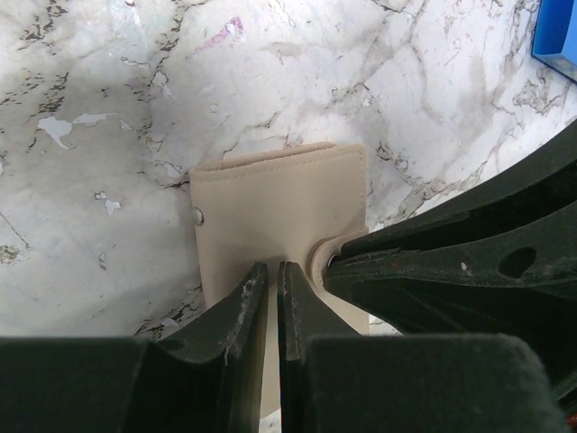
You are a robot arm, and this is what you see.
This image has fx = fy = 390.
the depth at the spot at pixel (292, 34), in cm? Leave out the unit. 15.6
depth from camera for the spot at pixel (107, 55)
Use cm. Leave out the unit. 11.7
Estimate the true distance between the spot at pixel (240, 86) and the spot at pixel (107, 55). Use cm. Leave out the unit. 4.6
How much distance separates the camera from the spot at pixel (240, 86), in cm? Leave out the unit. 14.6
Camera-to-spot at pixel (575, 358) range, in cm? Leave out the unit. 9.4
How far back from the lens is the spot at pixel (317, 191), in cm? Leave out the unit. 15.5
